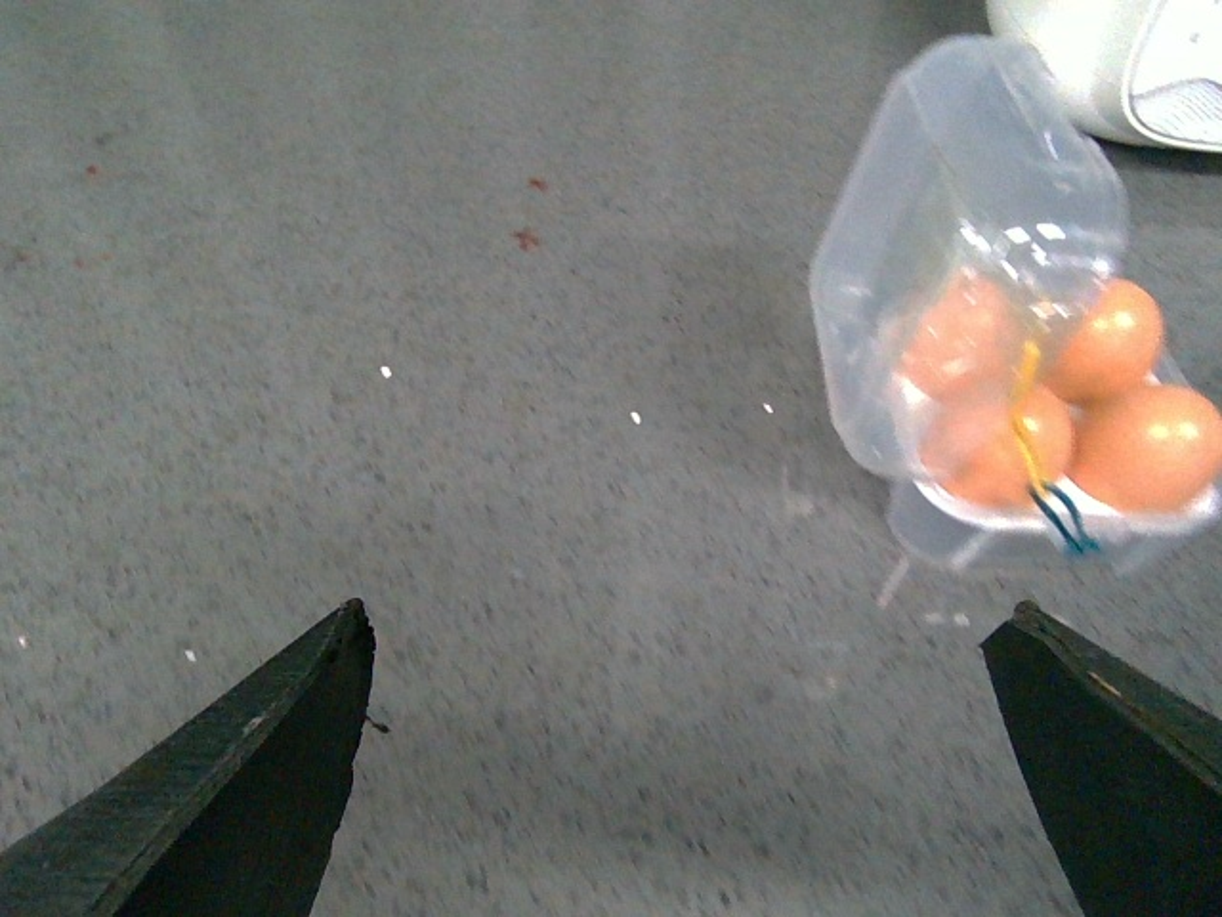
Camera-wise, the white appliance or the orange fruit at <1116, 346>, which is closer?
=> The orange fruit
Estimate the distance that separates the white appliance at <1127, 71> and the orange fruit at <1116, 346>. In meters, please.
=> 0.208 m
